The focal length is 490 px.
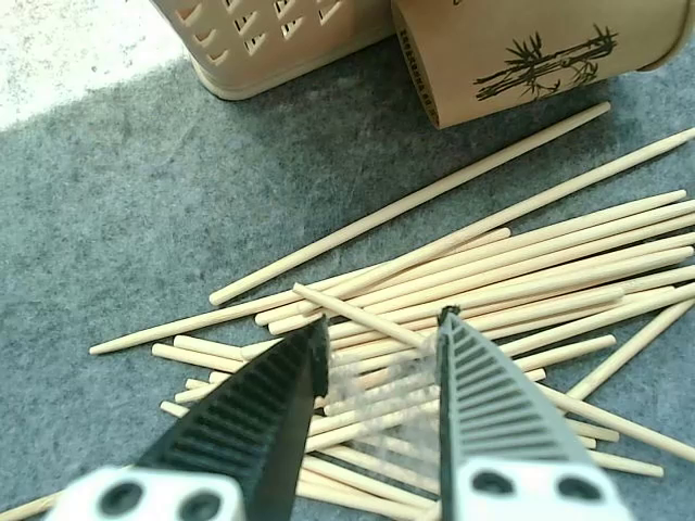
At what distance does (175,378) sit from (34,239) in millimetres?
91

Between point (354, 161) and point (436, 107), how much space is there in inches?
1.96

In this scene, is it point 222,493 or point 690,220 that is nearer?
point 222,493

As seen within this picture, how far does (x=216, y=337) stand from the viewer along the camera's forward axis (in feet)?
0.716

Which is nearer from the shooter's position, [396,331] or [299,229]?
[396,331]

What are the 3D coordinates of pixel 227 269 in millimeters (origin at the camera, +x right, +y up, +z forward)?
(-53, -4, 220)

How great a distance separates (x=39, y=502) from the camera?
212mm

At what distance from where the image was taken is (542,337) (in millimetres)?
203

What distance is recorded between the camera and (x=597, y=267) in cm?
20.5

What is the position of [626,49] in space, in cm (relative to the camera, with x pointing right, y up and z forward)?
(9.8, 7.4, 17.2)

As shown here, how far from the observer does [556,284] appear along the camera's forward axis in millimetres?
203

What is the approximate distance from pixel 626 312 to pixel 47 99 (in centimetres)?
27.5

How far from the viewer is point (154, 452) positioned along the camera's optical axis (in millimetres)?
85

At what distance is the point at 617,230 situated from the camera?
20.7 centimetres

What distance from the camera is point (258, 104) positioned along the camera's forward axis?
0.226 meters

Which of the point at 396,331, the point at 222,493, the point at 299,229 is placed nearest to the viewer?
the point at 222,493

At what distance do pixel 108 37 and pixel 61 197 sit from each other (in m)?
0.078

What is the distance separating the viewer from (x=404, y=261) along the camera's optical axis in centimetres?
20.8

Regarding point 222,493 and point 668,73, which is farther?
point 668,73

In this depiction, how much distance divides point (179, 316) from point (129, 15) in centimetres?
14.3

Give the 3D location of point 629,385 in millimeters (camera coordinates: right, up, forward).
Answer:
(120, -54, 209)

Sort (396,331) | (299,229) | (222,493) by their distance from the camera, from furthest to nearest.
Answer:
1. (299,229)
2. (396,331)
3. (222,493)

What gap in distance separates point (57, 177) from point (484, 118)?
19.7 centimetres
